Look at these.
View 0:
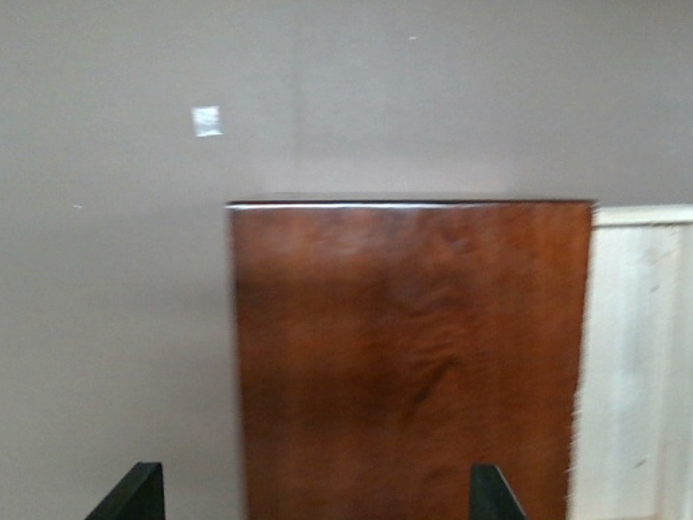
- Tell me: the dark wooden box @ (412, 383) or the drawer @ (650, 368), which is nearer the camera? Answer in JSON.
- {"estimate": "dark wooden box"}
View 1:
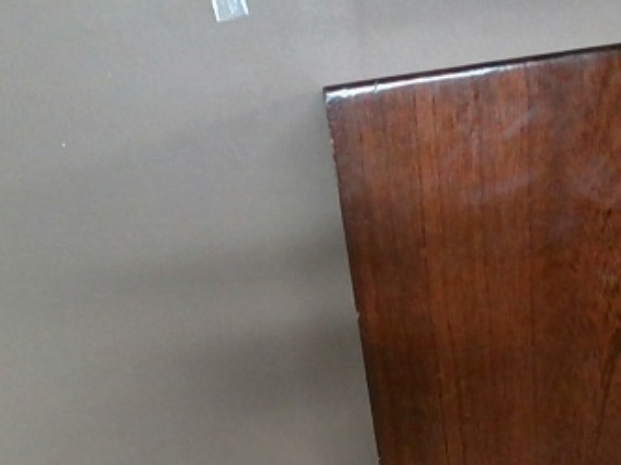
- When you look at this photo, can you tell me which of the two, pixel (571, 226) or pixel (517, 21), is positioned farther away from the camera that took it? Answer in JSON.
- {"estimate": "pixel (517, 21)"}
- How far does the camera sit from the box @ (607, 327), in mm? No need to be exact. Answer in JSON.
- {"estimate_mm": 360}
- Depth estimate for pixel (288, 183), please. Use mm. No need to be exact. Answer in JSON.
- {"estimate_mm": 558}
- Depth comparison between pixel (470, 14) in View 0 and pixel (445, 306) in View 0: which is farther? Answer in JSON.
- {"estimate": "pixel (470, 14) in View 0"}
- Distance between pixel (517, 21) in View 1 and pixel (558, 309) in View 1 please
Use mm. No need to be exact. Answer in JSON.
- {"estimate_mm": 264}
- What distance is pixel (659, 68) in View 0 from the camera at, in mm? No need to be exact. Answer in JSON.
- {"estimate_mm": 554}
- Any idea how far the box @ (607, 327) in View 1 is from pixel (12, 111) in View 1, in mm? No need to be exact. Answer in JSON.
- {"estimate_mm": 441}
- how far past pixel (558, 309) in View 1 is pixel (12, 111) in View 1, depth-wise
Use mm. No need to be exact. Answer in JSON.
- {"estimate_mm": 191}
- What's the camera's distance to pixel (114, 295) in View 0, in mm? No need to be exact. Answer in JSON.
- {"estimate_mm": 571}
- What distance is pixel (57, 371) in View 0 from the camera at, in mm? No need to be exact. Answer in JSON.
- {"estimate_mm": 582}
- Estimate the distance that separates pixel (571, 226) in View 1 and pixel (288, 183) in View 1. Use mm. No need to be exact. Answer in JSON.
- {"estimate_mm": 255}
